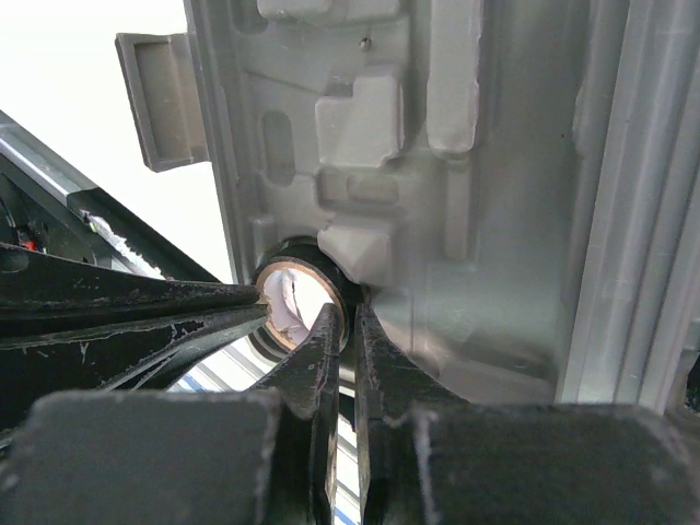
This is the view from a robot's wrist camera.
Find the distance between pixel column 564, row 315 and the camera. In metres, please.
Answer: 0.118
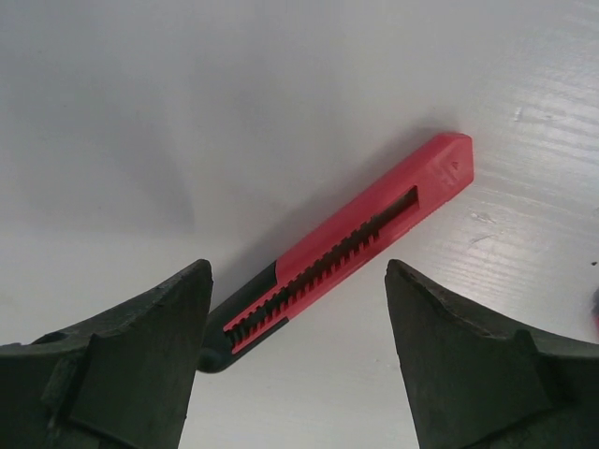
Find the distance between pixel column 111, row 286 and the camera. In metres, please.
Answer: 0.182
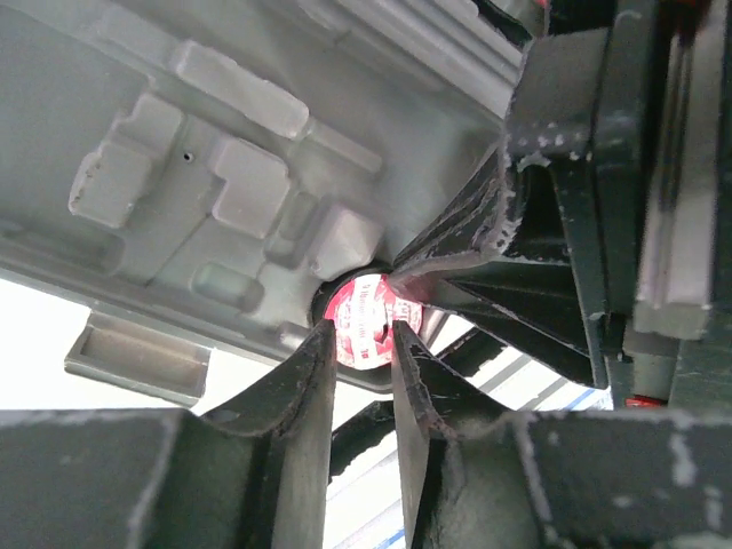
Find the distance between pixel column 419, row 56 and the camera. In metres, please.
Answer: 0.145
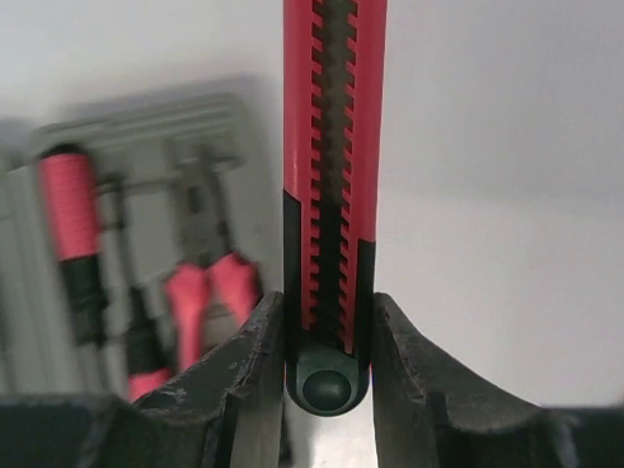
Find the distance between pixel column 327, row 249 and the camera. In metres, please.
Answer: 0.128
